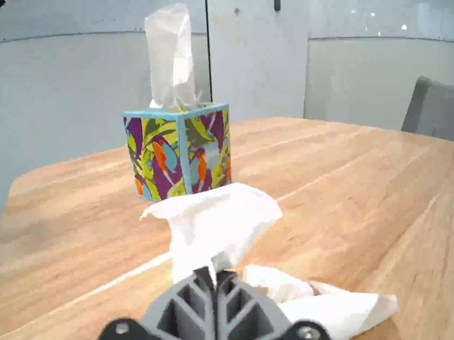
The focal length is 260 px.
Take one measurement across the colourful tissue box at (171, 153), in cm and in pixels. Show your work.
True size ~ 14.7 cm
Endpoints: (130, 156), (230, 149)
Size in pixels = sqrt((230 - 130)**2 + (156 - 149)**2) = 100 px
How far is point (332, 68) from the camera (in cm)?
254.5
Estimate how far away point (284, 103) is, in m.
2.568
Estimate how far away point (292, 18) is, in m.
2.241
